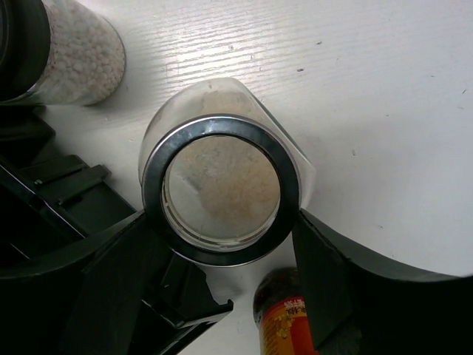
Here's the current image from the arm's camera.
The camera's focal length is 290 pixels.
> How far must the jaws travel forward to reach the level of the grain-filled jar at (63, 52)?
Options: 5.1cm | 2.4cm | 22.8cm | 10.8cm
5.1cm
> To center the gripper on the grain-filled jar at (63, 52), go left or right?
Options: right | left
left
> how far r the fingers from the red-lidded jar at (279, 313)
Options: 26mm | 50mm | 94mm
94mm
